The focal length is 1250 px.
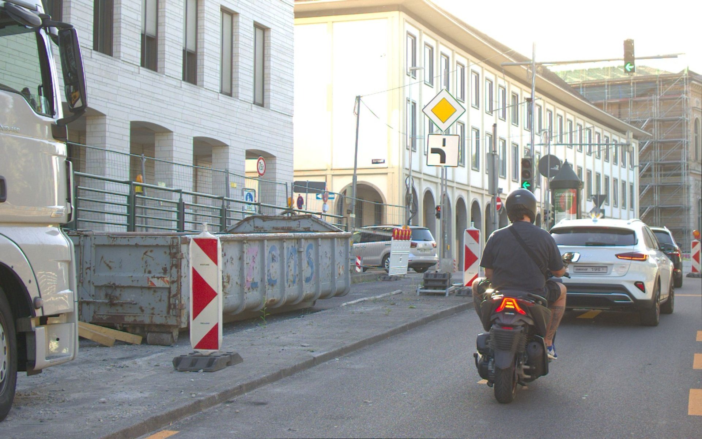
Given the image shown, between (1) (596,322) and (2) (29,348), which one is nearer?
(2) (29,348)

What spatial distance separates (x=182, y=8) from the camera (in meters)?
33.8

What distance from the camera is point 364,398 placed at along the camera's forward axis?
10.3 m

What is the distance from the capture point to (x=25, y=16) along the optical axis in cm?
878

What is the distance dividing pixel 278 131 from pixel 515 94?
32525mm

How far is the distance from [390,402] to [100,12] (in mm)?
21553

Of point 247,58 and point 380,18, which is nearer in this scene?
point 247,58

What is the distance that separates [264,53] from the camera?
128 ft

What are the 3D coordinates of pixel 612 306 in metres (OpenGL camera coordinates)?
(3.49, -1.19, -16.59)

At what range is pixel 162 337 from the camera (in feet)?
48.2

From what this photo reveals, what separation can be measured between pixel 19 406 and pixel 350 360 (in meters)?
4.74

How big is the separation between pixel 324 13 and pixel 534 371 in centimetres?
4638

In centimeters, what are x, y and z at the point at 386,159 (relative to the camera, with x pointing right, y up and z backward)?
(161, 235, -5350)

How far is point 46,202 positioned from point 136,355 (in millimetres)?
5091

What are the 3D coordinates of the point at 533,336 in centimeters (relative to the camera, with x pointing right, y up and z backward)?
(140, -91, -949)

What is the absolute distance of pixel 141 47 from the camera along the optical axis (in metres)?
31.6

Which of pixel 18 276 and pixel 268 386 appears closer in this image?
pixel 18 276

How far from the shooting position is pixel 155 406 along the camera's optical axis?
30.0ft

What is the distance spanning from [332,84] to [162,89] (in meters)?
22.5

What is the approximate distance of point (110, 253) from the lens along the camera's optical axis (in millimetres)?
14922

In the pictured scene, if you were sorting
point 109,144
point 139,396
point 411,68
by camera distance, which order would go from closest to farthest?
point 139,396 → point 109,144 → point 411,68

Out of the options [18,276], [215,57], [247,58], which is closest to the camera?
[18,276]

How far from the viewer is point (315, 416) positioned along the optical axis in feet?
30.5
